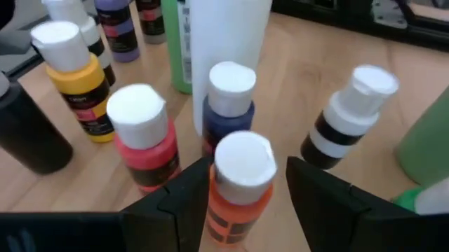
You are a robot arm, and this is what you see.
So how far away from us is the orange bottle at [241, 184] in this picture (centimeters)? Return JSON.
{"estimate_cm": 8.9}
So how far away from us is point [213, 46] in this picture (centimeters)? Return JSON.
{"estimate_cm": 14.3}
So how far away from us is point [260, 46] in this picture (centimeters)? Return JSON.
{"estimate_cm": 15.1}
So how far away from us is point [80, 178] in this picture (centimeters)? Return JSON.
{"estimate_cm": 18.5}
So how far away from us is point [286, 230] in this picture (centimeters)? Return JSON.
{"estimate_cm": 17.1}
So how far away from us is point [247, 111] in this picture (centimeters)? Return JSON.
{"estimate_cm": 14.1}
